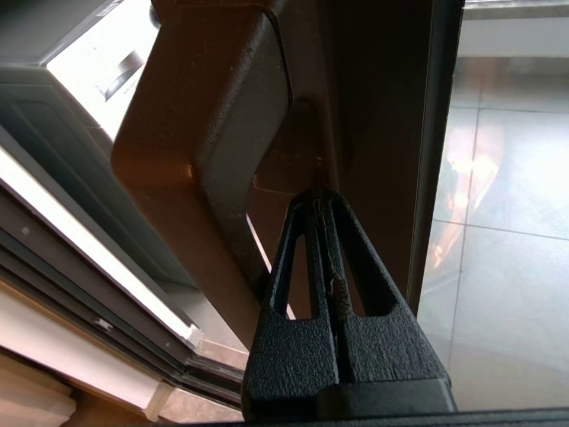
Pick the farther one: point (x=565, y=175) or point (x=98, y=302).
Point (x=565, y=175).
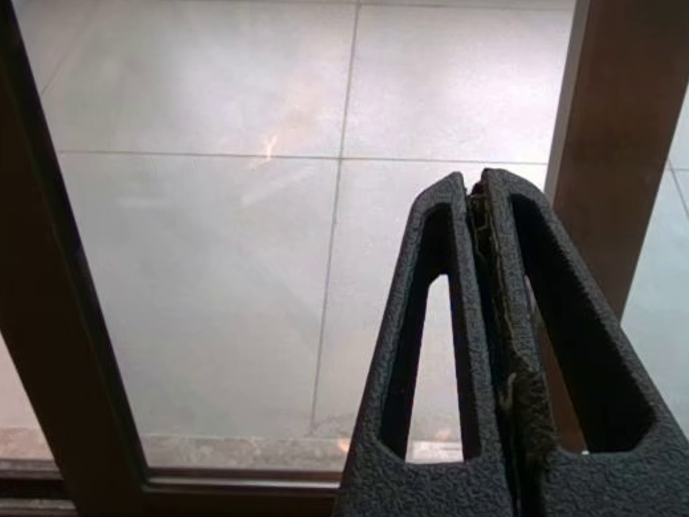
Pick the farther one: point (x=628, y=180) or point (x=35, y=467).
Point (x=35, y=467).
